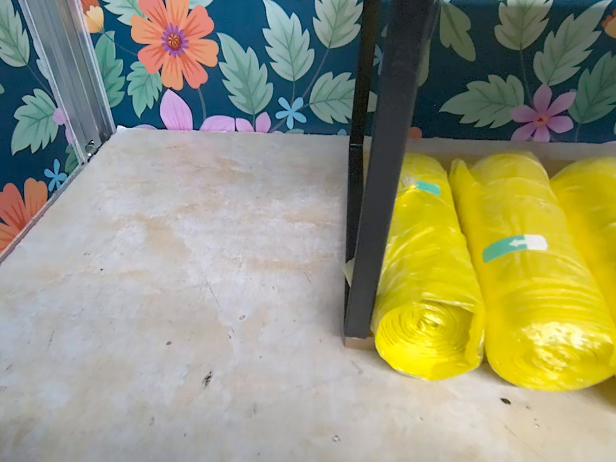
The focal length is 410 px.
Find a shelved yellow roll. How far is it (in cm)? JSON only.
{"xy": [554, 343], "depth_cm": 17.8}
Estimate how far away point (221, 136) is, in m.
0.435
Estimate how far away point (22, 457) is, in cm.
19.3
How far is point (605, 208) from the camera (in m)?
0.225
